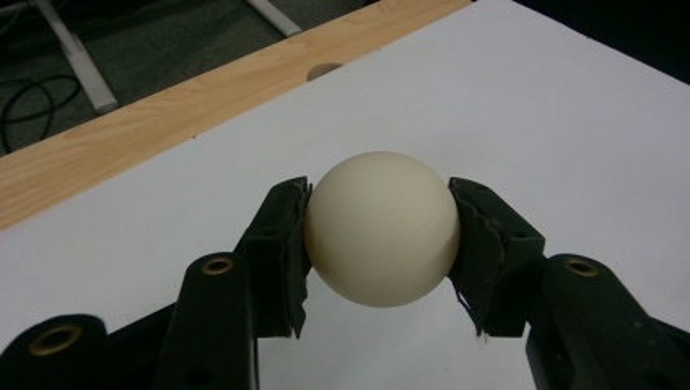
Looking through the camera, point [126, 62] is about 51.9 inches away.
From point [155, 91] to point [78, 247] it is 47.1 inches.
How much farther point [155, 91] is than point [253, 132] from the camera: 37.5 inches.
